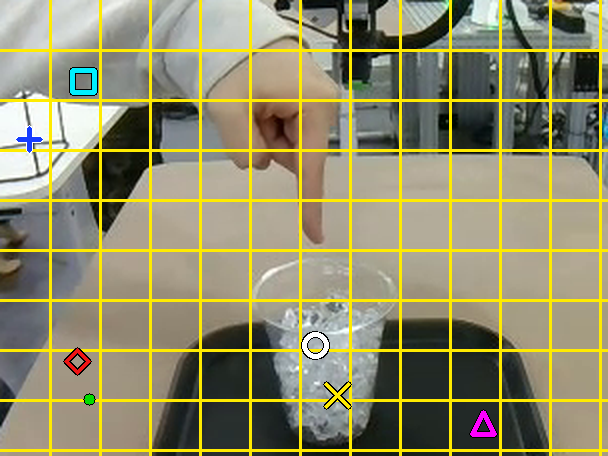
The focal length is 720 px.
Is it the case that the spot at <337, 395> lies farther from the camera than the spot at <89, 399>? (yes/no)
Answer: no
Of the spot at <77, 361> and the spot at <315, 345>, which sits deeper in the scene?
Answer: The spot at <77, 361> is the more distant one.
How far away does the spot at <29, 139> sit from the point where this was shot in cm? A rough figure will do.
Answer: Roughly 109 centimetres.
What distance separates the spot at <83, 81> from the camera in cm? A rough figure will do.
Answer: It's 48 centimetres away.
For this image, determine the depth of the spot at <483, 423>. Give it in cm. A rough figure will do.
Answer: That's 49 centimetres.
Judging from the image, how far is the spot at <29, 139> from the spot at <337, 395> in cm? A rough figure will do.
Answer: Straight line: 82 centimetres.
